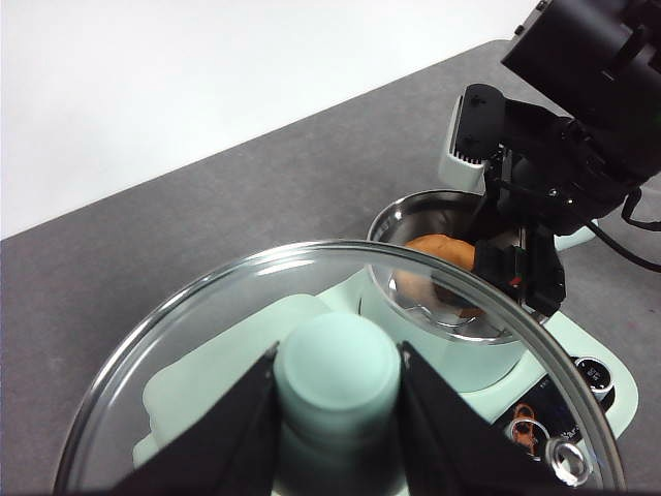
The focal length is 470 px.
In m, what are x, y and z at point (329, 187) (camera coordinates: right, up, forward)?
(-0.011, 0.083, 0.641)

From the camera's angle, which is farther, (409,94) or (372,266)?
(409,94)

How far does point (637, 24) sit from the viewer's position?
0.770 feet

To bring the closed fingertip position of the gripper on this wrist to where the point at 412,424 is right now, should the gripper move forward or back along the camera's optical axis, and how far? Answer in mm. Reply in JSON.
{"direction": "back", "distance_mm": 25}

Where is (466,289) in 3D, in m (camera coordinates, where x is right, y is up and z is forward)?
(0.048, -0.016, 0.176)

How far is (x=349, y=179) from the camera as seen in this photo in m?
0.65

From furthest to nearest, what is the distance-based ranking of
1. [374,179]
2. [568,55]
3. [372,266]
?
1. [374,179]
2. [568,55]
3. [372,266]

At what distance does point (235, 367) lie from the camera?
32.0 centimetres

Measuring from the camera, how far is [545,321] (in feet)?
1.11

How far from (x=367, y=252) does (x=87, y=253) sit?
472 mm

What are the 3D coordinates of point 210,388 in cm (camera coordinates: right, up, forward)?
(-8.6, -9.4, 31.7)

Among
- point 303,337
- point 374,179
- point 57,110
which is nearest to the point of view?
point 303,337

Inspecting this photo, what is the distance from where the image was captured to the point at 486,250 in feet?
1.15

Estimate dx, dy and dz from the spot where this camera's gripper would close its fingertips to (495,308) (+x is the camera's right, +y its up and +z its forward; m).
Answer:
(0.055, 0.008, 0.045)

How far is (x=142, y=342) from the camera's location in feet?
0.51

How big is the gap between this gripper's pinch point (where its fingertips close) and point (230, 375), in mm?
218

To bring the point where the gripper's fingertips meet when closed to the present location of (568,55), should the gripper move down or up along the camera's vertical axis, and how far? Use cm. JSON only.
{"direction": "up", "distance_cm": 13.1}

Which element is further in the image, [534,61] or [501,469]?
[534,61]

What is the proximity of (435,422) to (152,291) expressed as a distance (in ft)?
1.59

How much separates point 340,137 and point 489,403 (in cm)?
46.2

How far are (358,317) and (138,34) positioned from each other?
529mm

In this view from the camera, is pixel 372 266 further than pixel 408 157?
No

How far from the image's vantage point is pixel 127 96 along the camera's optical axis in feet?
1.82

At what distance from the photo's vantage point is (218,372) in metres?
0.32

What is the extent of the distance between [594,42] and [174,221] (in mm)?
489

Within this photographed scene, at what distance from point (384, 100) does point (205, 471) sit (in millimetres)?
781

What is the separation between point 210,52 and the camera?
58.8 centimetres
